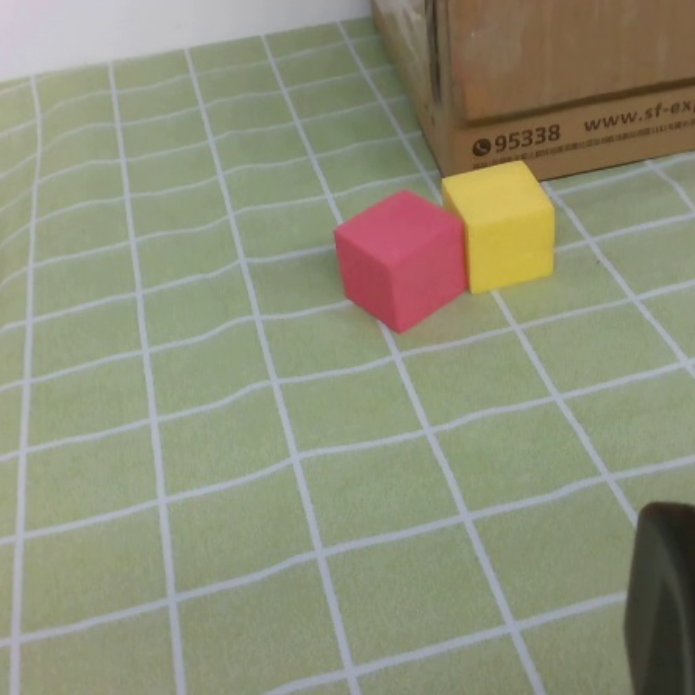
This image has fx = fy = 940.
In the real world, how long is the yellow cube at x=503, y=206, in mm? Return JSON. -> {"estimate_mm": 48}
